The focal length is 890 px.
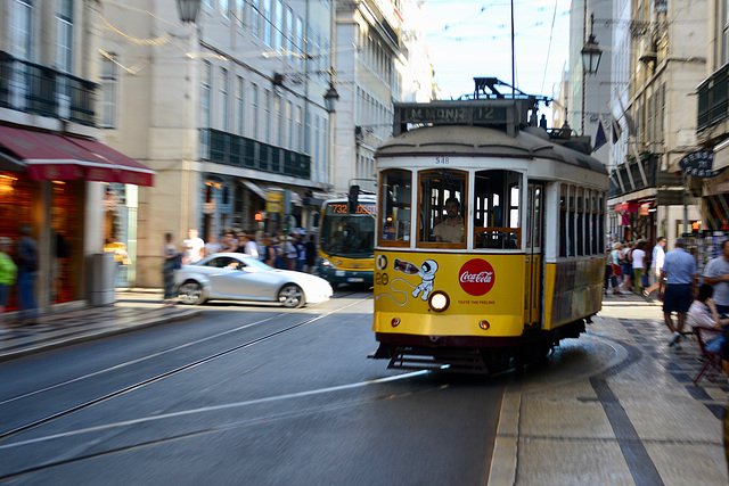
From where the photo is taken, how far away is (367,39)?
5738 cm

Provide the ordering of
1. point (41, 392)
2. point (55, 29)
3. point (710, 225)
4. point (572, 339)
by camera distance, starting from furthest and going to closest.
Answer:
point (710, 225) → point (55, 29) → point (572, 339) → point (41, 392)

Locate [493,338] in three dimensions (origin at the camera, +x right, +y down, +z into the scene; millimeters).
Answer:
(1438, 1064, 9922)

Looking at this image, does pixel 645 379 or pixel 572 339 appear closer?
pixel 645 379

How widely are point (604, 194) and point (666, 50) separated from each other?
20.2m

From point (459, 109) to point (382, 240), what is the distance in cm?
185

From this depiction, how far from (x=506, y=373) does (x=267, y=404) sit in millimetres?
3683

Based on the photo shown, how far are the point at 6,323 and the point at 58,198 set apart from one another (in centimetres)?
398

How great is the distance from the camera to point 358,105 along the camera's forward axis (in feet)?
181

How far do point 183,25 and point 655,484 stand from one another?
80.2ft

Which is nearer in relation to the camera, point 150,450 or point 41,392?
point 150,450

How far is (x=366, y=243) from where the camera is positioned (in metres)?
28.4

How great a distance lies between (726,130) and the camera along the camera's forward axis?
1916 cm

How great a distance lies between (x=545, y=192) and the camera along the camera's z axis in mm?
10859

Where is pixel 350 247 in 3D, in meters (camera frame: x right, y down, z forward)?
(-0.45, 0.15, 28.45)

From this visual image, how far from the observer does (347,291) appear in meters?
28.4

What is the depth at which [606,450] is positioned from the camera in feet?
22.9

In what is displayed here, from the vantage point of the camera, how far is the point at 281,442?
7199 mm

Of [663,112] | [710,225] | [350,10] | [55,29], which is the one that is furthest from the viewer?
[350,10]

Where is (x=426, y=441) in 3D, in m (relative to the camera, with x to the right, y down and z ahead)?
(0.51, 1.63, 7.32)

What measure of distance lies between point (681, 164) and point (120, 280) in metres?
16.6

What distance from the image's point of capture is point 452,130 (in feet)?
34.4

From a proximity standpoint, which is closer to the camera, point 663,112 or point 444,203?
point 444,203
